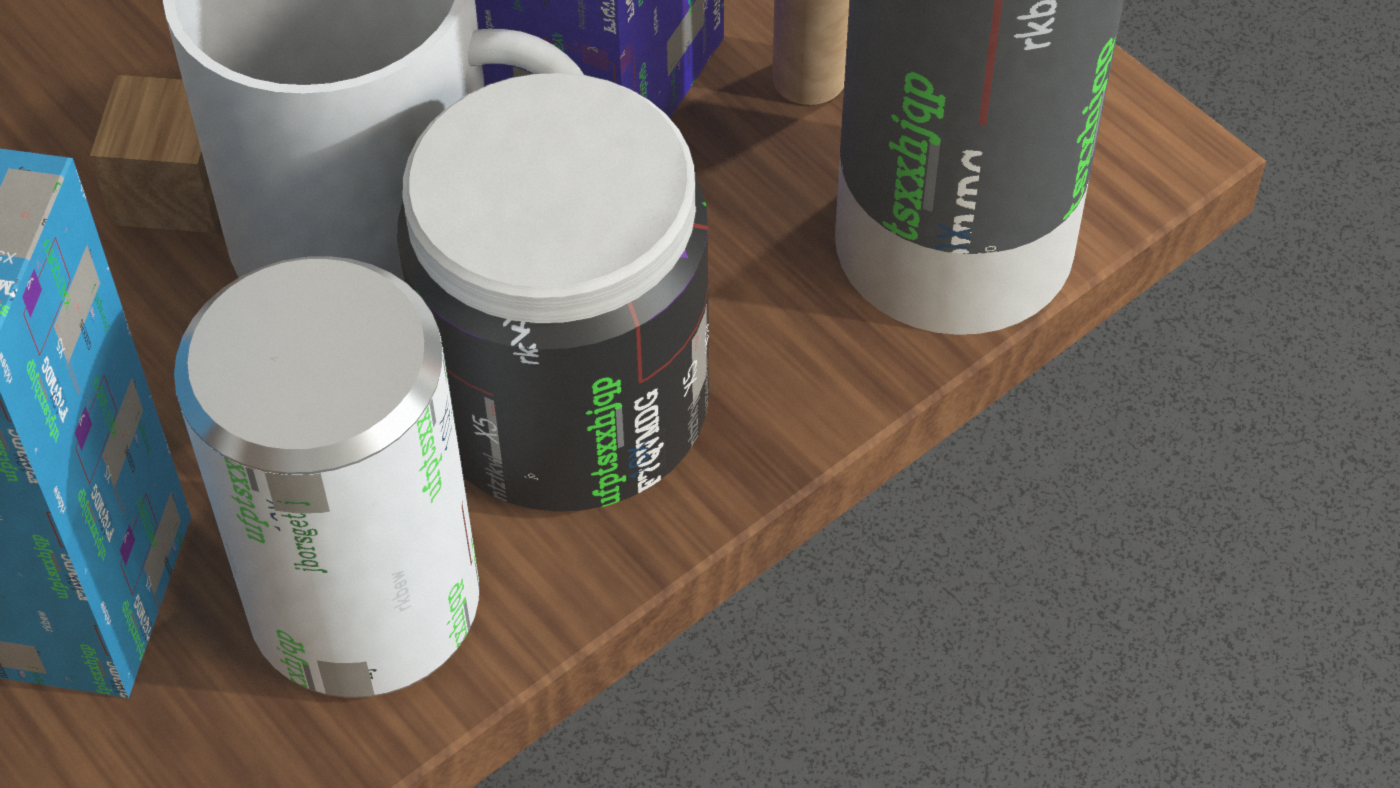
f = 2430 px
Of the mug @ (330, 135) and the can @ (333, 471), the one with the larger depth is the mug.
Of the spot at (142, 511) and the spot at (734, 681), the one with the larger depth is the spot at (734, 681).
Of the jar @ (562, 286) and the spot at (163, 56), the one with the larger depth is the spot at (163, 56).
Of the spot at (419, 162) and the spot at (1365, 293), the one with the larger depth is the spot at (1365, 293).
